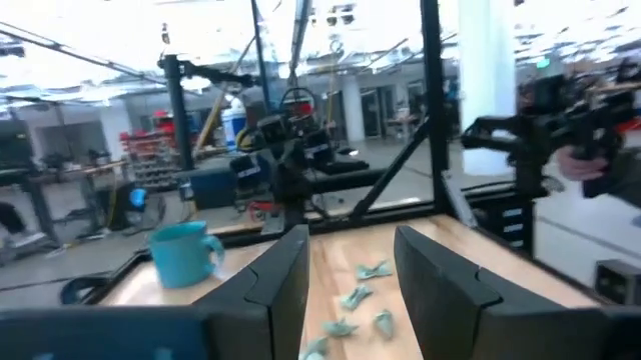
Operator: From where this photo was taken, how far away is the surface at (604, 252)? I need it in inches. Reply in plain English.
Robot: Looking through the camera, the surface at (604, 252) is about 65.4 inches away.
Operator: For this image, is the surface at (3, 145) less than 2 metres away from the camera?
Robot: No
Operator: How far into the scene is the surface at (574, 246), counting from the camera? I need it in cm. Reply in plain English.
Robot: The camera is separated from the surface at (574, 246) by 175.0 centimetres.
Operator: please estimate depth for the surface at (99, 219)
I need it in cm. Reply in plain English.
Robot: The distance between the lens and the surface at (99, 219) is 334.5 centimetres.
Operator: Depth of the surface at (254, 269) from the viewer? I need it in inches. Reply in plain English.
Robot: The distance between the lens and the surface at (254, 269) is 2.9 inches.
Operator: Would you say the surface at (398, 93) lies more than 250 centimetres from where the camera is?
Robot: Yes
